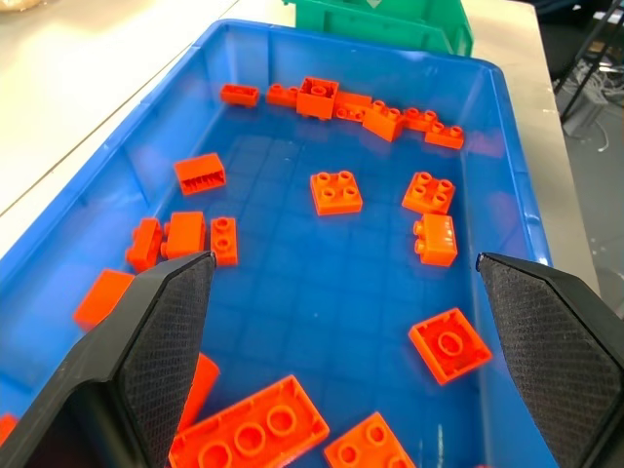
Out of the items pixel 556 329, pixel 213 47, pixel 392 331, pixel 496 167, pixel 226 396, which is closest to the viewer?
pixel 556 329

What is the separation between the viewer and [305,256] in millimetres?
236

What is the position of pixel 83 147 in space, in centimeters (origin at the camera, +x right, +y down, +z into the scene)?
(-16.9, -6.7, 27.8)

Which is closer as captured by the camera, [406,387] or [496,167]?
[406,387]

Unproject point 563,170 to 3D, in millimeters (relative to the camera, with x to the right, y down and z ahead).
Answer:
(211, -58, 320)

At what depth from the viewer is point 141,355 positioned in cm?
6.2

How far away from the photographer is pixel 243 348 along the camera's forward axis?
19.9cm

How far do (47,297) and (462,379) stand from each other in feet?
0.660

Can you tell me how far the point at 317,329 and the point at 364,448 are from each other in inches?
2.50

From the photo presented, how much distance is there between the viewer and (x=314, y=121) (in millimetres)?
322

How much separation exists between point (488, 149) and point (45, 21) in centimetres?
47.0

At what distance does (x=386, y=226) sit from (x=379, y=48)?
0.496ft

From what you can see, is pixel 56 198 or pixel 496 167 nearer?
pixel 56 198

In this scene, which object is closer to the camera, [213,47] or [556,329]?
[556,329]

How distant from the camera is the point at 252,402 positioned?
0.168 m

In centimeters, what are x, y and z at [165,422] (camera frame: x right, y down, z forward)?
(-2.7, 3.3, 6.9)

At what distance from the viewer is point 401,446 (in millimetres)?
166

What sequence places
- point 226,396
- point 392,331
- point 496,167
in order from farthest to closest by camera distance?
point 496,167 → point 392,331 → point 226,396

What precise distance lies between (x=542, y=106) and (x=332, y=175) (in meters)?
0.267

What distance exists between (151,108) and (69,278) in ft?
0.356

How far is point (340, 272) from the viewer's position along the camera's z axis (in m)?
0.231

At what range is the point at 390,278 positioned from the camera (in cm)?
23.1

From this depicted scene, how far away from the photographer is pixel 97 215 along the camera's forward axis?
7.60 inches
